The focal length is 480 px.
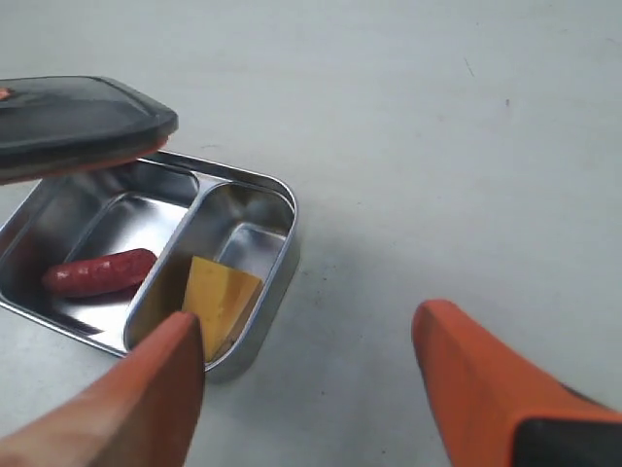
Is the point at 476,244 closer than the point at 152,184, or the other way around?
the point at 476,244

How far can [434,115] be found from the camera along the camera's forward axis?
42.5 cm

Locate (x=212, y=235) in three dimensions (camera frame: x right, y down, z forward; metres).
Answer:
(-0.076, 0.017, 0.373)

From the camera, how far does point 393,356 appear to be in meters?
0.316

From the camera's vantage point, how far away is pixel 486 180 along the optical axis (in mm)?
378

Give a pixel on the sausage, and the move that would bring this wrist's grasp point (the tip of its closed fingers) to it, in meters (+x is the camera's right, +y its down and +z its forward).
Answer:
[98,273], offset (-0.161, 0.012, 0.245)

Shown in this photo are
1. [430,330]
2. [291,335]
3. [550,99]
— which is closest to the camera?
[430,330]

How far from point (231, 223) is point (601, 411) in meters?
0.337

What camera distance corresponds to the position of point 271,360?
0.330 metres

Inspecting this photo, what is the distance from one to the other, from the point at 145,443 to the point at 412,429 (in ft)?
0.801

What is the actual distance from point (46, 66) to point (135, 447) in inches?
24.24

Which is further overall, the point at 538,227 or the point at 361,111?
the point at 361,111

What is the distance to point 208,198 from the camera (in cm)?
35.5

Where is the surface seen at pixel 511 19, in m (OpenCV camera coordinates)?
(0.198, -0.189, 0.473)

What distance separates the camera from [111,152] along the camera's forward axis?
17.9cm

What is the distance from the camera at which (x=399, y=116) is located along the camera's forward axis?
0.433 meters

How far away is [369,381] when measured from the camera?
311 mm

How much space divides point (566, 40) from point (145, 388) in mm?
486
